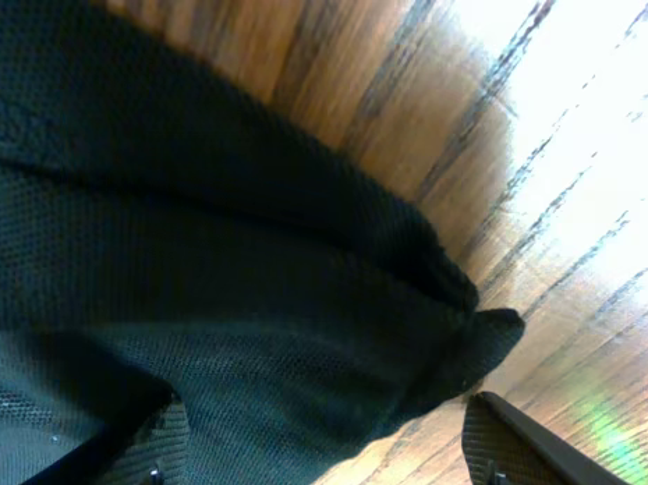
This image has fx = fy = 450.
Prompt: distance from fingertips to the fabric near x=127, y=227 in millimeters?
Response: 58

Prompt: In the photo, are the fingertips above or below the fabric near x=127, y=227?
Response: below

